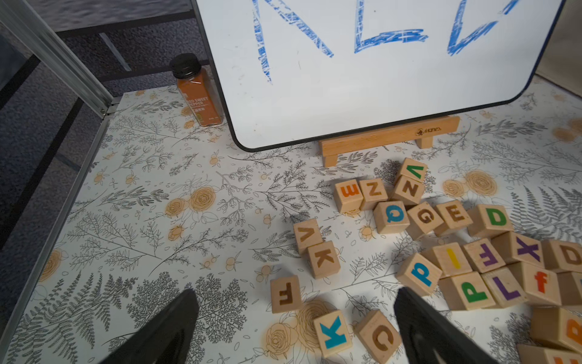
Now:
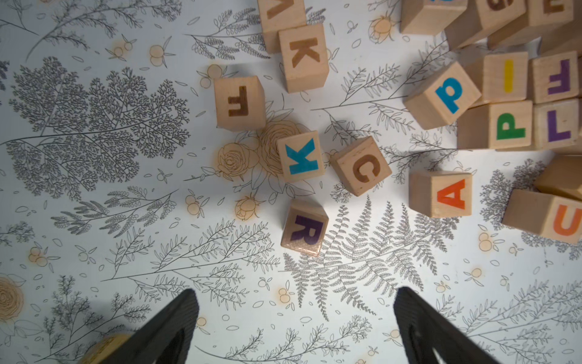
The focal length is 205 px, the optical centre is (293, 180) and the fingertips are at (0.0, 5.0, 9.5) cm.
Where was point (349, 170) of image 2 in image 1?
[370, 340]
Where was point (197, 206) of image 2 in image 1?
out of view
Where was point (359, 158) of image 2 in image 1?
[375, 328]
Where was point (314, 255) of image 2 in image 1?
out of view
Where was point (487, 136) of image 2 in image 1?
[461, 301]
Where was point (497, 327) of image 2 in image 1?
out of view
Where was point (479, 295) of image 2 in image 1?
out of view
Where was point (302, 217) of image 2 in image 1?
out of view
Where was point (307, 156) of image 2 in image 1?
[337, 331]
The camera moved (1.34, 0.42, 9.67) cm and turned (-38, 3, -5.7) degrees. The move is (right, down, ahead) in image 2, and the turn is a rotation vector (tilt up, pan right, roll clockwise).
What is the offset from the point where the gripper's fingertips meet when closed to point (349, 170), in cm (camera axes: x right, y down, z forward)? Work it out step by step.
In image 1: (370, 340)
Lens distortion: small, but non-square pixels can throw off triangulation
Depth ≈ 14.3 cm
Right of the camera = (x - centre x) * depth / focal length = (349 - 293) * 14.3 / 205 = 3.9 cm
Down from the camera = (y - centre y) * depth / focal length = (170 - 180) * 14.3 / 205 = -0.7 cm
Offset = (right, down, depth) - fingertips = (3.9, -0.7, 14.3) - (0.0, 5.0, 9.5) = (3.9, -5.7, 4.8) cm
Would closing now pinch that exact spot? no
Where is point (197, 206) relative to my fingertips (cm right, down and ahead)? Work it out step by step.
In image 1: out of view, so can't triangulate
Depth ≈ 17.6 cm
Right of the camera = (x - centre x) * depth / focal length = (197 - 293) * 17.6 / 205 = -8.2 cm
Down from the camera = (y - centre y) * depth / focal length = (206 - 180) * 17.6 / 205 = 2.2 cm
Offset = (right, down, depth) - fingertips = (-8.2, 2.2, 17.6) - (0.0, 5.0, 9.5) = (-8.2, -2.8, 8.1) cm
Would closing now pinch that exact spot? no
